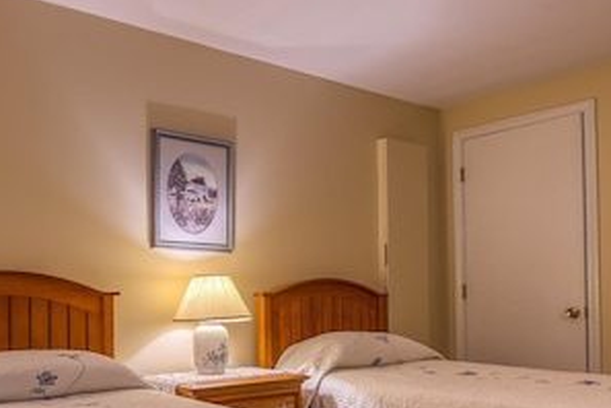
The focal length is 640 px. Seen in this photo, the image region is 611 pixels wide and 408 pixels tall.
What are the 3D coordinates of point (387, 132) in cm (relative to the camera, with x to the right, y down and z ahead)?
(48, -41, 411)

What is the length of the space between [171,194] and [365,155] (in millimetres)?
1404

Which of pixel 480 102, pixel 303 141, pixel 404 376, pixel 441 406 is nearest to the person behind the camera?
pixel 441 406

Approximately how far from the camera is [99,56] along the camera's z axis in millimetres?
2793

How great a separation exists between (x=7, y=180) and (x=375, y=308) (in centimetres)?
220

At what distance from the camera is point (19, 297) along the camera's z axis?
2.35 m

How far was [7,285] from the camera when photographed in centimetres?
232

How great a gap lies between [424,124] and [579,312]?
1491 millimetres

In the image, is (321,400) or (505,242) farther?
(505,242)

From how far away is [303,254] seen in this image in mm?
3512

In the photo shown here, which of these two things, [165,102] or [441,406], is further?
[165,102]

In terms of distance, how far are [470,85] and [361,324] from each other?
5.02 ft

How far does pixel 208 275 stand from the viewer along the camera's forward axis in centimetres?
307

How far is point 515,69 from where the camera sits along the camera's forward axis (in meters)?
3.75

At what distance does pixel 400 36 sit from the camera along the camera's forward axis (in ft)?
10.5

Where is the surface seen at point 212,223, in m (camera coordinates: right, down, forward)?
(-0.46, 0.10, 3.10)

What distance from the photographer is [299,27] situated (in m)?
3.04

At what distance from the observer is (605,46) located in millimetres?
3483

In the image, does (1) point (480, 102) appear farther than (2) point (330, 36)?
Yes

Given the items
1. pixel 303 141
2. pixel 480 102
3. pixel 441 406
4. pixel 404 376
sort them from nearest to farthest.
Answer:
pixel 441 406, pixel 404 376, pixel 303 141, pixel 480 102

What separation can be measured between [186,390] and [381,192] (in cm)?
199

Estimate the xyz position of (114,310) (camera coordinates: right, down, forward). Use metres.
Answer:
(-0.84, 0.46, 2.66)

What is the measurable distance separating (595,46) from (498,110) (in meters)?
0.76
